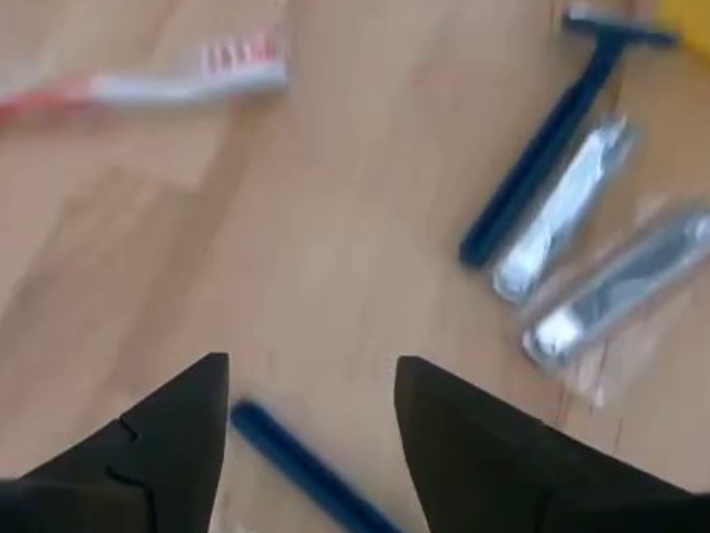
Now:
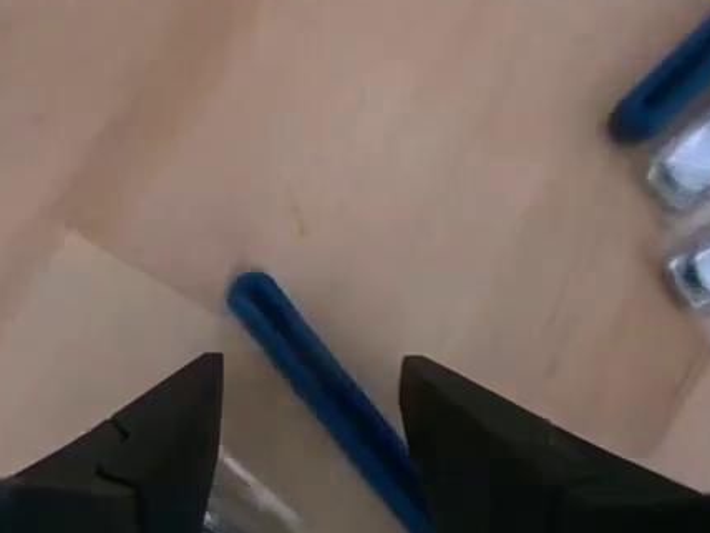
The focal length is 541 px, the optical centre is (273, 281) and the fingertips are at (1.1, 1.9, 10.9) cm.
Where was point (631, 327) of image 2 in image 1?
[508, 389]
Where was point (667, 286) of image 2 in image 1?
[526, 356]
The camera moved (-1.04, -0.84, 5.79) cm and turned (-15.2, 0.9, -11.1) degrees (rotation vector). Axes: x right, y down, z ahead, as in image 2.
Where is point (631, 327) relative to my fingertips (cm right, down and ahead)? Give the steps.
In image 1: (508, 389)
Lens distortion: small
With the camera's turn undone = (508, 389) rotated by (15.2, -0.9, 11.1) degrees = (481, 286)
Disparity in x = 481 − 631 = -150 px
Pixels from centre = 481 − 273 = 208 px
Depth = (focal length × move right − pixels from centre × move ahead) ÷ disparity = (541 × (-1.04) − 208 × 5.79) ÷ (-150) = (-562.64 − 1204.32) ÷ (-150) = -1766.96 ÷ (-150) = 11.8 cm
Right of the camera = (x − centre x) × depth ÷ focal length = (631 − 273) × 11.8 ÷ 541 = 7.8 cm
Down from the camera = (y − centre y) × depth ÷ focal length = (327 − 281) × 11.8 ÷ 541 = 1.0 cm
Offset = (right, down, depth) − fingertips = (7.8, 1.0, 11.8) − (1.1, 1.9, 10.9) = (6.7, -0.9, 0.9) cm
Between the fingers? no
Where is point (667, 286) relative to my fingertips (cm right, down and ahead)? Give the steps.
In image 1: (526, 356)
Lens distortion: small
With the camera's turn undone = (526, 356) rotated by (15.2, -0.9, 11.1) degrees = (508, 258)
Disparity in x = 508 − 667 = -159 px
Pixels from centre = 508 − 273 = 235 px
Depth = (focal length × move right − pixels from centre × move ahead) ÷ disparity = (541 × (-1.04) − 235 × 5.79) ÷ (-159) = (-562.64 − 1360.65) ÷ (-159) = -1923.29 ÷ (-159) = 12.1 cm
Right of the camera = (x − centre x) × depth ÷ focal length = (667 − 273) × 12.1 ÷ 541 = 8.8 cm
Down from the camera = (y − centre y) × depth ÷ focal length = (286 − 281) × 12.1 ÷ 541 = 0.1 cm
Offset = (right, down, depth) − fingertips = (8.8, 0.1, 12.1) − (1.1, 1.9, 10.9) = (7.7, -1.8, 1.2) cm
Between the fingers? no
